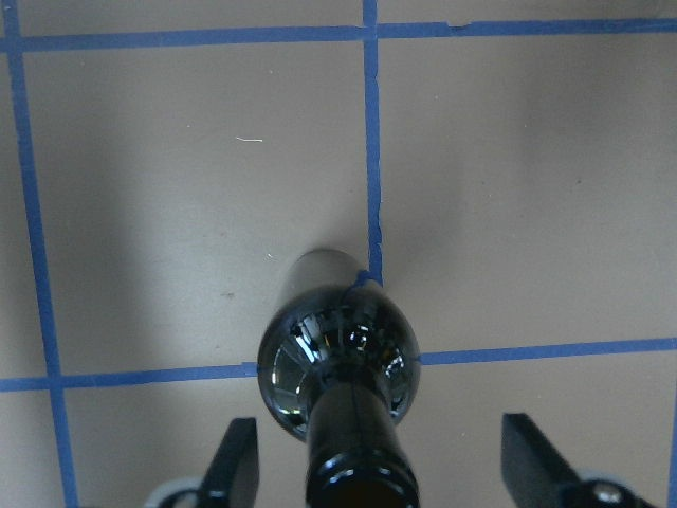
Which one is farther, camera-wise: the spot at [141, 325] or the spot at [322, 311]? -> The spot at [141, 325]
please estimate depth for the spot at [625, 430]
Use mm. -> ~392 mm
How far from the camera would you say the spot at [520, 366] is (mm)? -> ~379 mm
What is the distance between the camera and the spot at [405, 128] (mm)? -> ~348 mm
How far back from the lens is the spot at [184, 179] (mm)? -> ~345 mm
